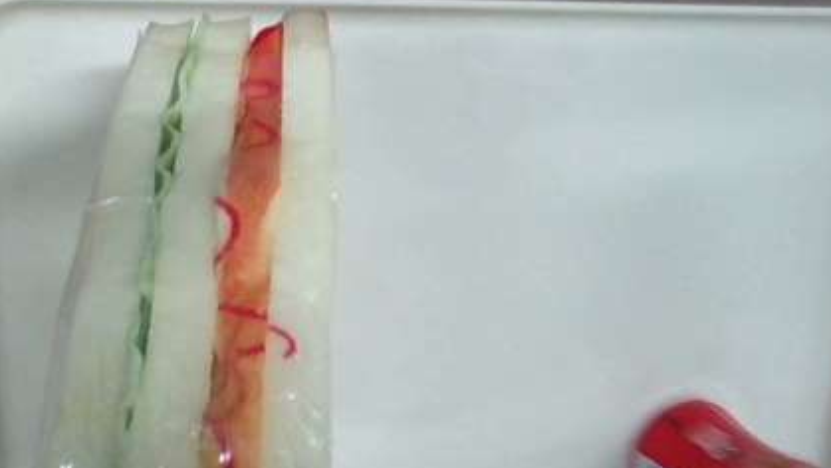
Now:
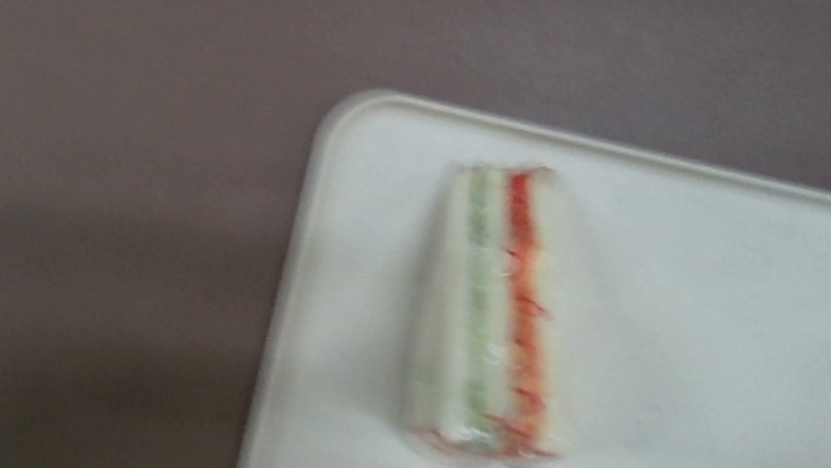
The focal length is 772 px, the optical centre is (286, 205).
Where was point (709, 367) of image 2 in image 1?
[519, 249]
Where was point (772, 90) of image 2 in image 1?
out of view
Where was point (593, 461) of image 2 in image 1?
[415, 399]
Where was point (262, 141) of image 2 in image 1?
out of view
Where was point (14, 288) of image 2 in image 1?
out of view
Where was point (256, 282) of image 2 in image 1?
out of view
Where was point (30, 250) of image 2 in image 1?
out of view
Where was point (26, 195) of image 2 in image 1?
out of view
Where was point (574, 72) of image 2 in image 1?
out of view
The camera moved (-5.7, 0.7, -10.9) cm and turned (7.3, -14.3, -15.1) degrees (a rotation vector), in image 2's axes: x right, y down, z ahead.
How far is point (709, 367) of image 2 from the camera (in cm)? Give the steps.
Same point in image 1: (519, 249)
Lens distortion: small
Corrected for the turn = (519, 249) rotated by (-7.3, 14.3, 15.1) degrees = (720, 455)
Disparity in y = 455 - 367 = 88 px
Pixels from centre = 455 - 205 = 250 px
Depth = (focal length * move down - pixels from centre * move ahead) / disparity = (772 * 0.7 - 250 * (-10.9)) / 88 = (540.4 - (-2725)) / 88 = 3265.4 / 88 = 37.1 cm
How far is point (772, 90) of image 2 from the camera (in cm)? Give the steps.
Same point in image 1: out of view, so can't triangulate
Estimated depth: about 36.2 cm
